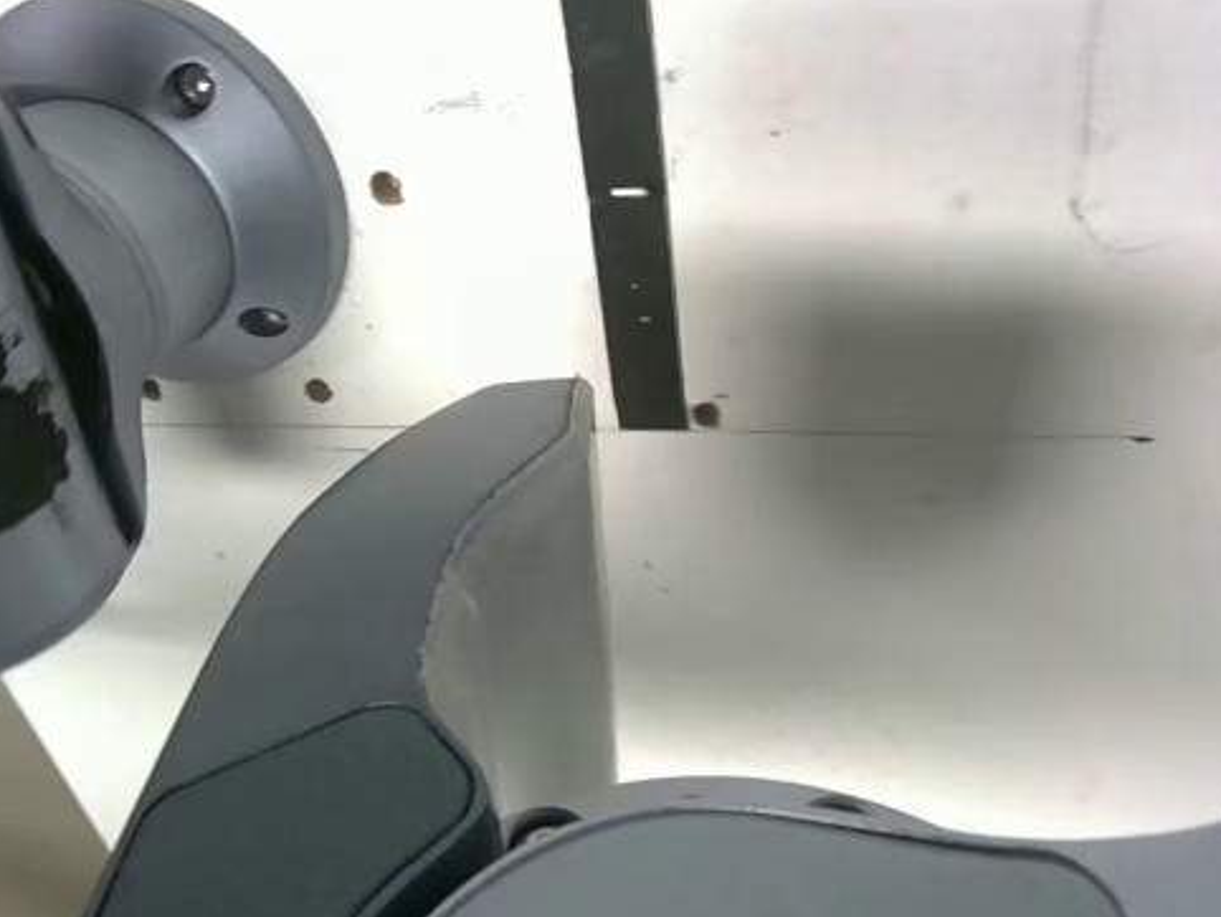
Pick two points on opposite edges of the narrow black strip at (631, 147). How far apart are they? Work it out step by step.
Real size ≈ 1.9 cm
Endpoints: (585, 152), (663, 144)
Size in the image = √((663 - 585)² + (152 - 144)²) = 78 px
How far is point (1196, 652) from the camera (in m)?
0.285
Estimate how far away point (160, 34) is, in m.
0.228
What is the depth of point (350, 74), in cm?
23.8
